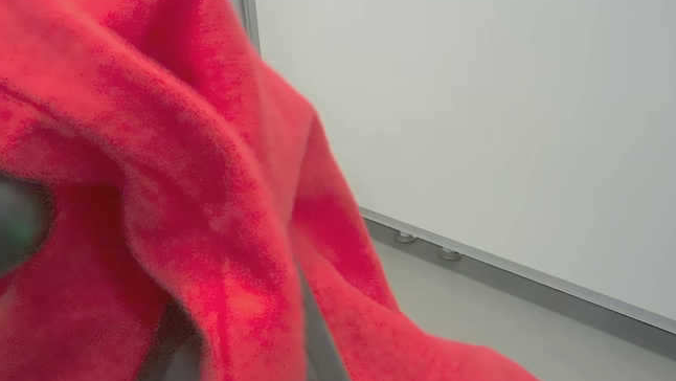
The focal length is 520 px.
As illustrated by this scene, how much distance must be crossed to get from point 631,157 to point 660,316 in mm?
214

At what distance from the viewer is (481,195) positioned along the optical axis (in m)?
0.791

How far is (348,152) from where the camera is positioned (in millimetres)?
889

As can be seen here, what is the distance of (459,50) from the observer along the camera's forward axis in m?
0.712

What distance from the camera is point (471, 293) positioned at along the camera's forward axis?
872 millimetres

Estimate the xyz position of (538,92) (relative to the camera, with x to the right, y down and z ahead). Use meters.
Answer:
(0.237, -0.119, 0.684)

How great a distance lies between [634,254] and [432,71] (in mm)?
334

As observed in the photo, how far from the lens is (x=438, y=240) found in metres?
0.870

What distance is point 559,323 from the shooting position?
841mm

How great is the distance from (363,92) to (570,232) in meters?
0.339

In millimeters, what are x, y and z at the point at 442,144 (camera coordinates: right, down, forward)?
(145, -66, 789)

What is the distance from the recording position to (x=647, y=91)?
0.623 meters

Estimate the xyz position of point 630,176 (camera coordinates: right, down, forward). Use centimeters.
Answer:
(33.0, -1.7, 67.1)

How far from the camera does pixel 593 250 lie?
73.7cm

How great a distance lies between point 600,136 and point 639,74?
0.081 meters

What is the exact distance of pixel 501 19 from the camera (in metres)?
0.667
